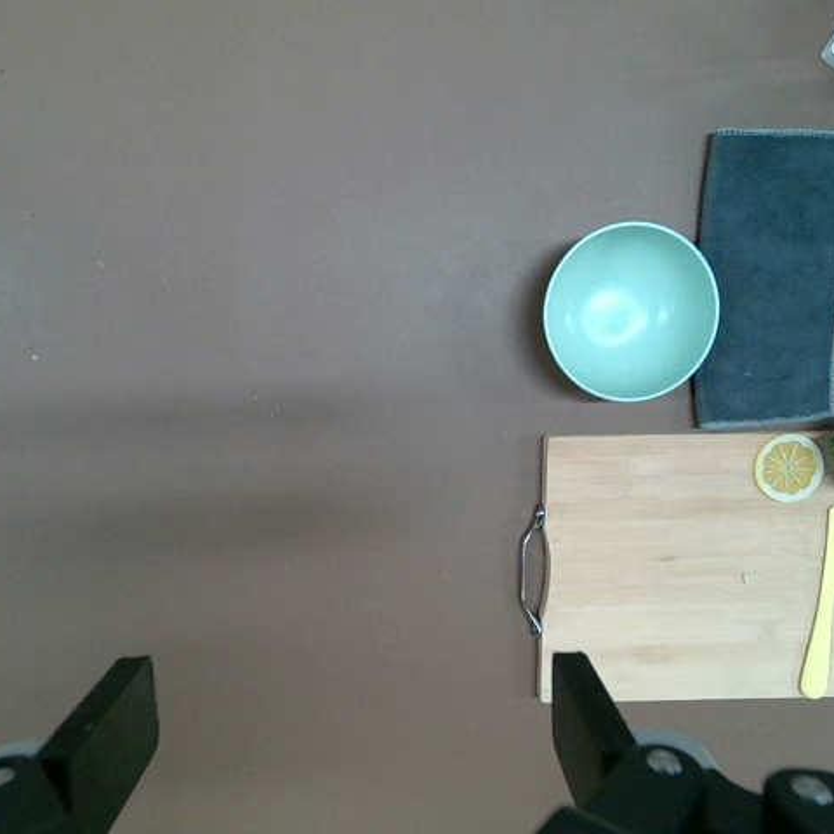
i need the depth for the lemon slice located at [787, 461]
Use inches. -> Seen from the camera, the lemon slice located at [787, 461] lies at a depth of 22 inches.
How wide do my fingers need to spread to hold the lemon slice located at [787, 461]? Use inches. -> Measured across, the lemon slice located at [787, 461] comes to 2 inches.
